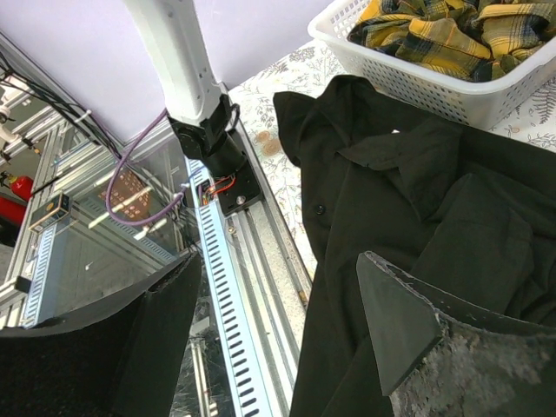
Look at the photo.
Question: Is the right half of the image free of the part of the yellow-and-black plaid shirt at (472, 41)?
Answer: No

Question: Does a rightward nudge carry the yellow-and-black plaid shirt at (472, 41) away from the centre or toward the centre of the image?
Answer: Away from the centre

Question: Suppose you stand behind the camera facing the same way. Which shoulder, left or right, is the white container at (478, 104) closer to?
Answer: Right

